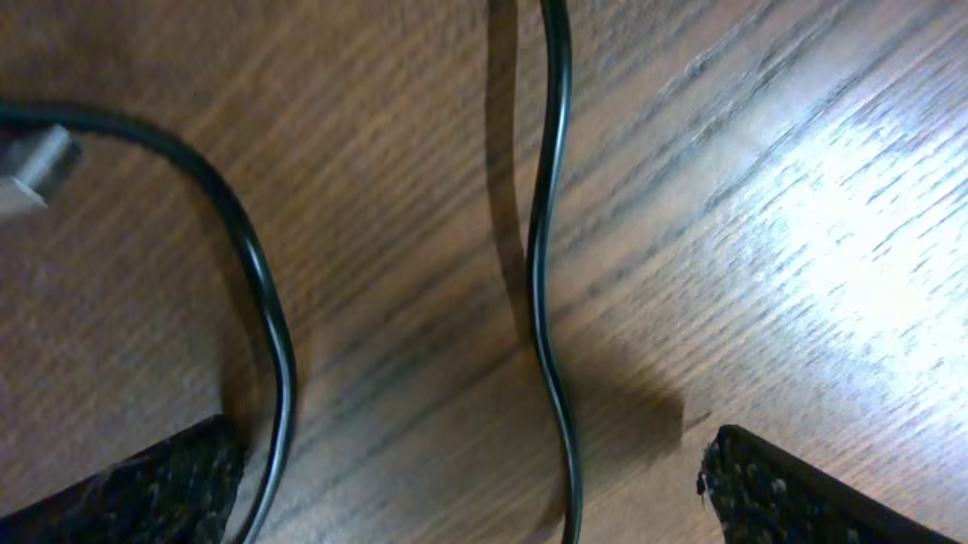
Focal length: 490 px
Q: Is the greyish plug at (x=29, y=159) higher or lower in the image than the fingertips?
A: higher
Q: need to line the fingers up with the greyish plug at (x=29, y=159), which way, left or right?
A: left
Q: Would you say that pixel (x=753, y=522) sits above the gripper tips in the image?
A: no
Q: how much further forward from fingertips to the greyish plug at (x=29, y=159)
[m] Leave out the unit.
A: 0.008
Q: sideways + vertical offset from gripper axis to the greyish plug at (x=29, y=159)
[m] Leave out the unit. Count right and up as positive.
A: (-0.073, 0.054)
